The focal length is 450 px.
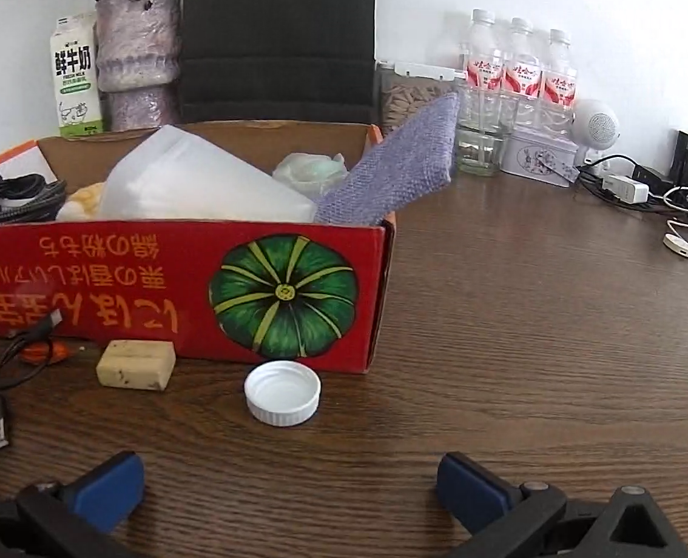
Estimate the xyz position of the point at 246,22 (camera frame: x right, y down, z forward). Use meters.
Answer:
(-0.115, -0.344, 0.516)

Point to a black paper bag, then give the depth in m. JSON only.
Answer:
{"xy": [279, 22], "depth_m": 0.515}

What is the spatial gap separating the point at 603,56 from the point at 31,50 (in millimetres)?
973

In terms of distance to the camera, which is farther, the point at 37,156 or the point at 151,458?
the point at 37,156

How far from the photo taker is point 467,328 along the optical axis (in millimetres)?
241

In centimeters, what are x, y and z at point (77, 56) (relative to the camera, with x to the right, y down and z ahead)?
(-38.1, -35.7, 53.5)

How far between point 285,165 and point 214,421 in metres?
0.189

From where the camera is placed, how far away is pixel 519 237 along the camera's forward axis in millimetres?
366

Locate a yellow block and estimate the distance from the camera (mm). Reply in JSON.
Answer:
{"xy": [137, 365], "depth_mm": 175}

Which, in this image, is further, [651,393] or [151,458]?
[651,393]

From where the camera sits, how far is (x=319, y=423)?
0.172m

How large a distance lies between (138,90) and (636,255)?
643 mm

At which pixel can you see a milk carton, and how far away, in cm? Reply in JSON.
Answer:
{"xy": [76, 77], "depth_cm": 55.0}

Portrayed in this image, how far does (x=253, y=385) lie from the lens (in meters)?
0.174

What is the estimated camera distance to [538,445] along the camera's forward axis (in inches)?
6.64

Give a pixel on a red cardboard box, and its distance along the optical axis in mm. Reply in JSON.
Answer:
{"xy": [97, 283], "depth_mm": 175}

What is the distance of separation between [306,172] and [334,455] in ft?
0.607

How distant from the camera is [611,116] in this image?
580 mm

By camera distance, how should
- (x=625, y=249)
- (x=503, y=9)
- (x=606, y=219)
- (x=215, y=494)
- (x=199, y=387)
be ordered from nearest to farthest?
1. (x=215, y=494)
2. (x=199, y=387)
3. (x=625, y=249)
4. (x=606, y=219)
5. (x=503, y=9)

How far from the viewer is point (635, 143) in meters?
0.649

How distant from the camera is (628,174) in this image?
0.650 m
